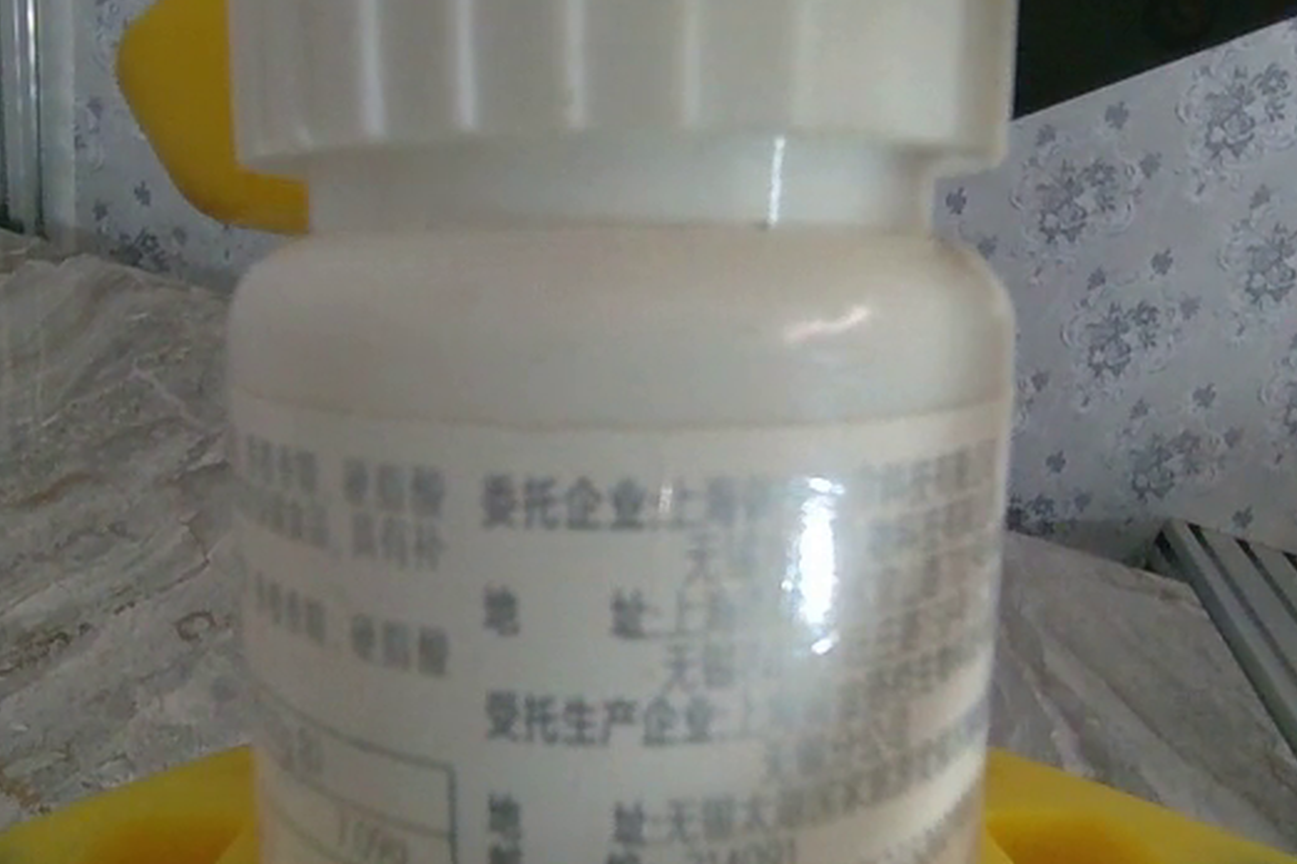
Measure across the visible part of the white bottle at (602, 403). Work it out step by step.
Physical size ~ 4.5 cm
Opposite edges: (230, 403), (1011, 403)
Size in pixels = 1011 - 230 = 781 px
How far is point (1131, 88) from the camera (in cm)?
49.1
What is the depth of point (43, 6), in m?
0.55
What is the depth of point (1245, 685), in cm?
45.4
